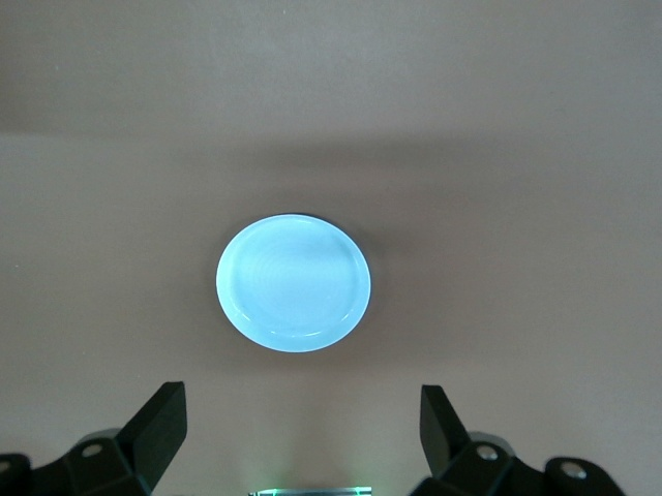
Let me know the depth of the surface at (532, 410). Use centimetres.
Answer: Around 58.4 centimetres
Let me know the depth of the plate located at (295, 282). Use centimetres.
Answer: Around 50.2 centimetres
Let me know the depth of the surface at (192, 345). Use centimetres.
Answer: Around 53.8 centimetres
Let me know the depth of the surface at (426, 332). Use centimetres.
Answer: Around 53.3 centimetres
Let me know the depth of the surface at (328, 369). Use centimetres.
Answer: Around 55.5 centimetres
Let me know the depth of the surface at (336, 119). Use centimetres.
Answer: Around 43.3 centimetres
